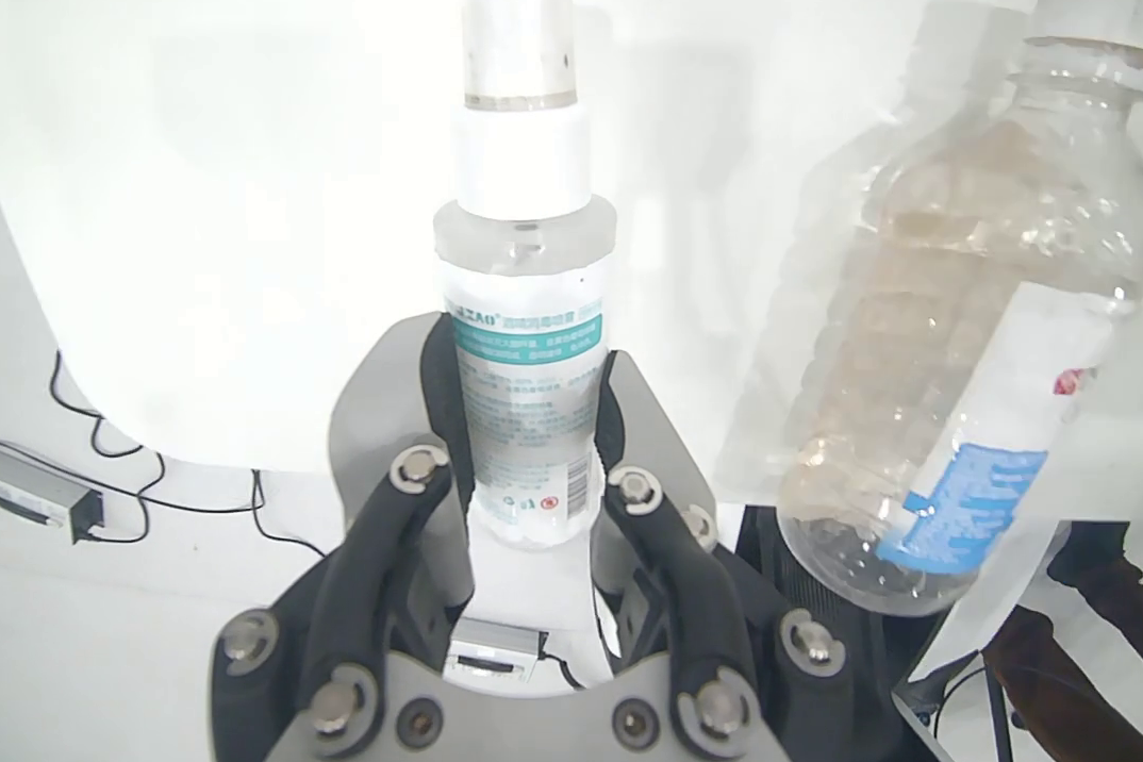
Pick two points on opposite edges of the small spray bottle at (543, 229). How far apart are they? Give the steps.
Physical span ~ 3.8 cm
Opposite edges: (434, 224), (614, 233)
Apparent span = sqrt((614 - 434)**2 + (233 - 224)**2) = 180 px
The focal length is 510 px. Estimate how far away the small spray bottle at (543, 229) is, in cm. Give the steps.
Depth = focal length * physical span / apparent span = 510 * 3.8 / 180 = 10.8 cm
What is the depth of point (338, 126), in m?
0.157
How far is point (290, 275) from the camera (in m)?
0.183
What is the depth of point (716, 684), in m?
0.062
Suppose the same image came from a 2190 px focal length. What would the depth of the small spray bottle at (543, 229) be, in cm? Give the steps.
Depth = focal length * physical span / apparent span = 2190 * 3.8 / 180 = 46.2 cm
